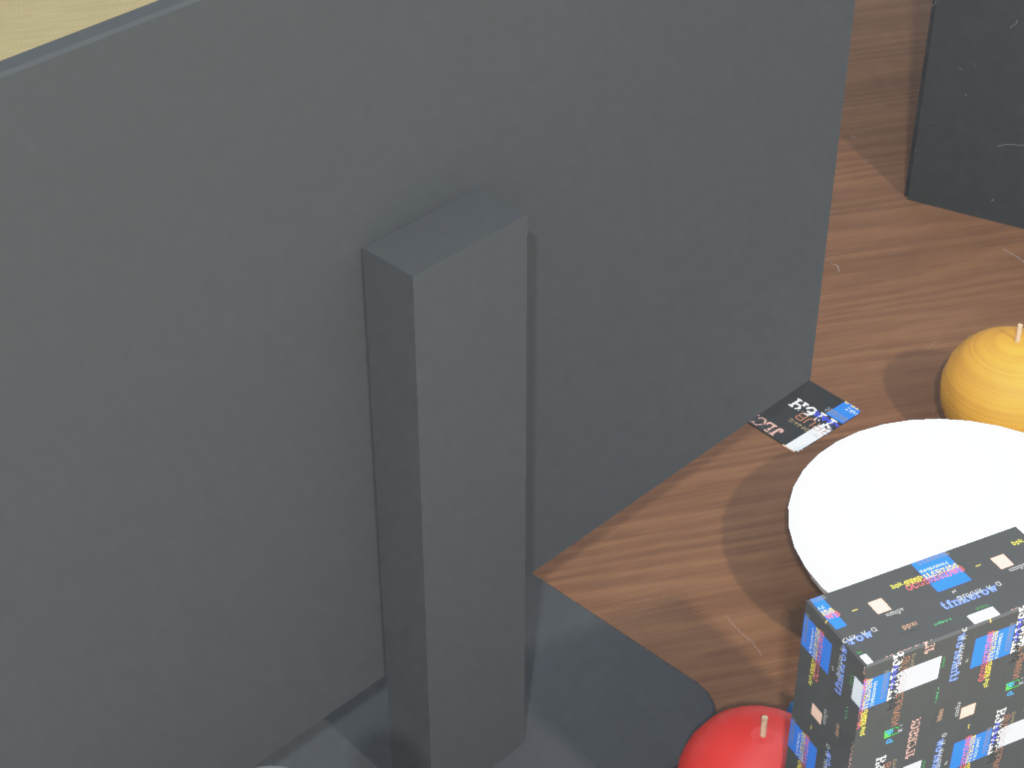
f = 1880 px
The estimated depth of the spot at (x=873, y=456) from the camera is 943 mm.
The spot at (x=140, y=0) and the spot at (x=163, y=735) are 2327 mm apart.
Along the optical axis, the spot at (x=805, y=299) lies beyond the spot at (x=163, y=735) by 212 mm.
